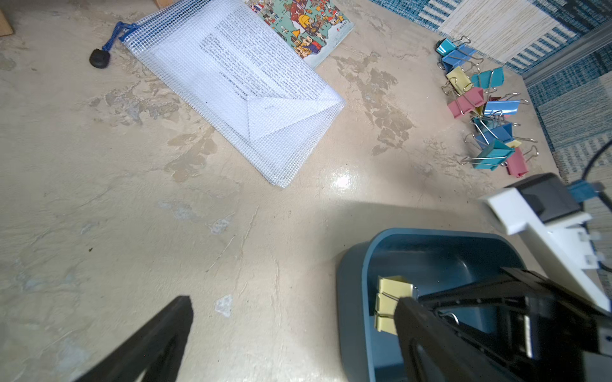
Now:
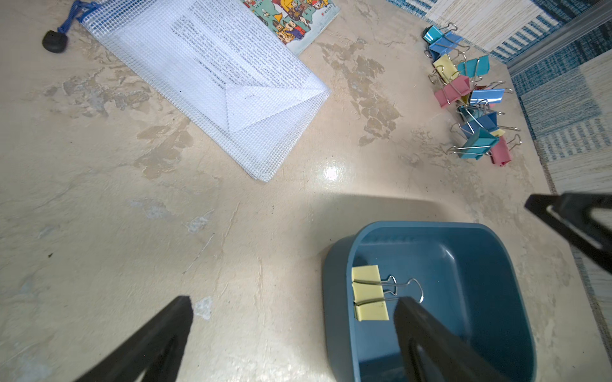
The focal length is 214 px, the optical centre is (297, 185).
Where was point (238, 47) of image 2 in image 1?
[259, 62]
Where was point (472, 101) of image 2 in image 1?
[487, 112]
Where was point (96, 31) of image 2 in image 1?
[135, 48]
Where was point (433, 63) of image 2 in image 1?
[446, 75]
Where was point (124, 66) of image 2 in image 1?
[157, 79]
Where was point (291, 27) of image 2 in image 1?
[308, 42]
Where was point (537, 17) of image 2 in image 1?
[554, 29]
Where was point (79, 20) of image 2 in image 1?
[121, 39]
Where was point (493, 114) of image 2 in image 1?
[509, 125]
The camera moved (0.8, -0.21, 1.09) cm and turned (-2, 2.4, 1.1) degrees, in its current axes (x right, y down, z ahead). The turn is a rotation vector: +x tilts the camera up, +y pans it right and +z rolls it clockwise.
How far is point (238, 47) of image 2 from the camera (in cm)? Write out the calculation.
Match in image 1: (259, 62)
Lens distortion: small, but non-square pixels can throw off triangulation
Depth by eye ≈ 25.8 cm
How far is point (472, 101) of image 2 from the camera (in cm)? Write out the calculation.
Match in image 1: (487, 112)
Lens distortion: small
With the camera's turn undone = (487, 112) rotated by (2, -2.4, -1.1) degrees = (472, 103)
Parallax in y = 103 - 101 = 2 px, too small to triangulate
Depth by eye ≈ 42.3 cm
